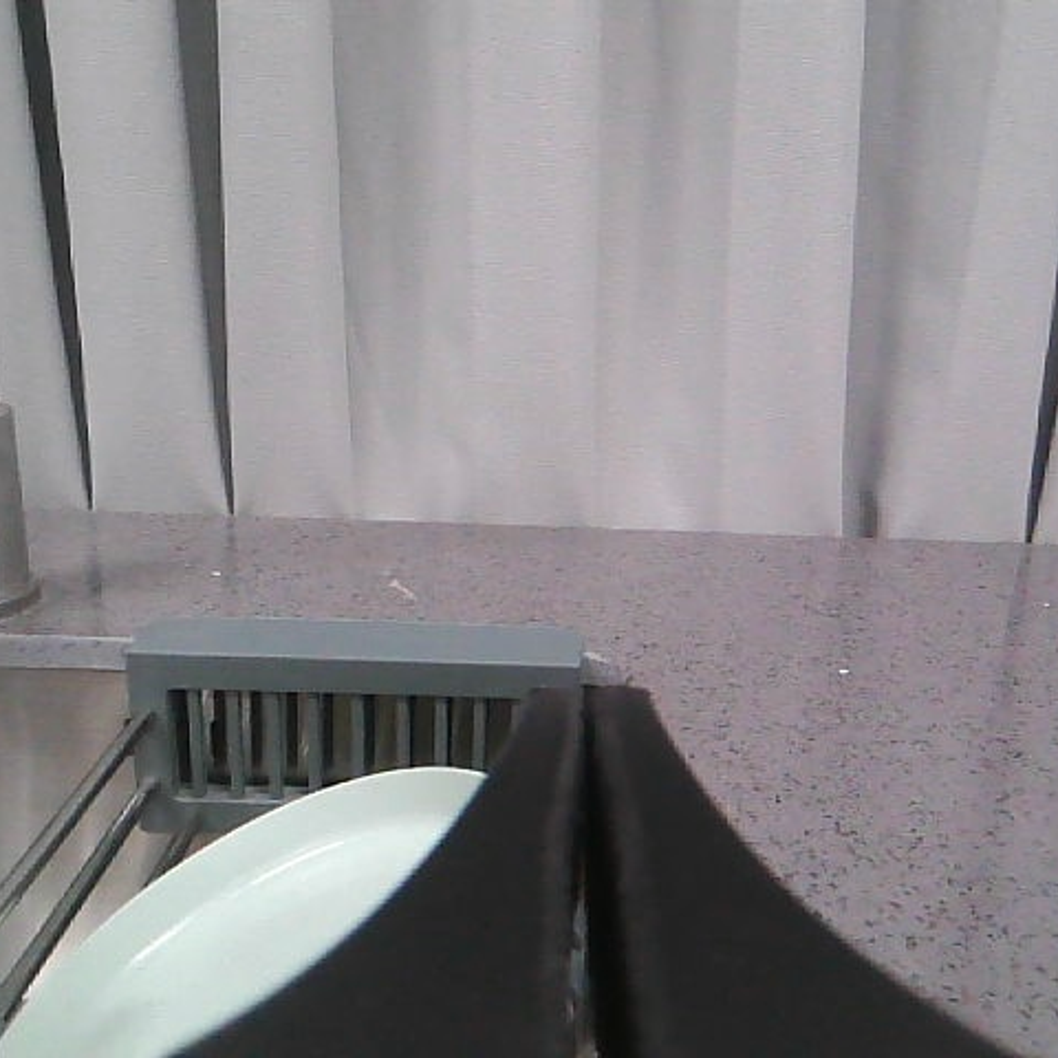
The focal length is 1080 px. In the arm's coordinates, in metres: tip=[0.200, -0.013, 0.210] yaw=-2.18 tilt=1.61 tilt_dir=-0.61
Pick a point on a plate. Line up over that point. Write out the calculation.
Plate: at (263, 929)
Going straight down, the gripper lands: below the picture
Error right in the picture ≈ -0.102 m
Error up in the picture ≈ 0.202 m
Picture right, in the arm's axes = (cos(yaw), sin(yaw)) = (cos(-2.18), sin(-2.18)) = (-0.572, -0.820)
Picture up, in the arm's axes = (-sin(yaw), cos(yaw)) = (0.820, -0.572)
Move = error right × picture right + error up × picture up = -0.102 × (-0.572, -0.820) + 0.202 × (0.820, -0.572) = (0.224, -0.032) m
Target = tip + move = (0.200, -0.013) + (0.224, -0.032) = (0.424, -0.045) m
Length of the move = √(0.224² + (-0.032)²) = 0.226 m
Lined up to begin with (within 0.02 m)? 0.226 ≥ 0.02, so no
